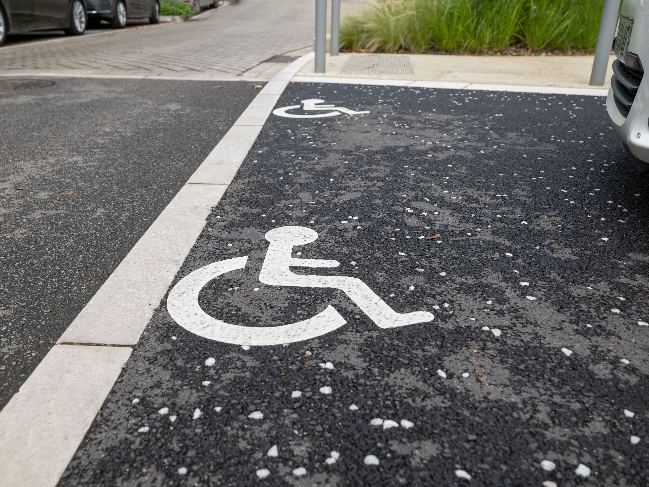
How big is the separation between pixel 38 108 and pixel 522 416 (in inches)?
215

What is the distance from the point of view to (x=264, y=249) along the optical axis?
9.05ft

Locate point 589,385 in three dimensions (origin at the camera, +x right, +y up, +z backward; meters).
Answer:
(0.84, -0.45, -1.88)

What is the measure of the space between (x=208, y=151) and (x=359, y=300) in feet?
7.95

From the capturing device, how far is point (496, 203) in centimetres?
342

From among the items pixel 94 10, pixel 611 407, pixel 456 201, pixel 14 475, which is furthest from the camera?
pixel 94 10

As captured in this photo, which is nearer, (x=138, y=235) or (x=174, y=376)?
(x=174, y=376)

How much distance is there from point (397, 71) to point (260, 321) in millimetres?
6457

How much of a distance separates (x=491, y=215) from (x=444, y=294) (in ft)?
3.33

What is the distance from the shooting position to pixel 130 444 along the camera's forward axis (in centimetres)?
159

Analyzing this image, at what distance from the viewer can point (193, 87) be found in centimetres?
680

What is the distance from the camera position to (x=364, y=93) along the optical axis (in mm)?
6579

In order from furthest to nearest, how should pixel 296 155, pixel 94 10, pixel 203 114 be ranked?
pixel 94 10
pixel 203 114
pixel 296 155

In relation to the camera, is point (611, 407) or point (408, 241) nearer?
point (611, 407)

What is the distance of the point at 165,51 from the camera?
1000 cm

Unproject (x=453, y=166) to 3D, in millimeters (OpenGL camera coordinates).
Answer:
(894, 534, -4081)

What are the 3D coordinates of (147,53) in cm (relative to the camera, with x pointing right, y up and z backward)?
(-301, 322, -968)

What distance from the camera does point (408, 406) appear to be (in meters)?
1.76

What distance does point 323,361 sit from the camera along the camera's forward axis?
6.41 ft

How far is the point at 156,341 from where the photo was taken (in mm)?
2035

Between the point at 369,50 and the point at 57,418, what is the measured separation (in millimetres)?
9256

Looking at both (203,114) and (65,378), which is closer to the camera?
(65,378)

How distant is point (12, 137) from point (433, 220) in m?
3.57
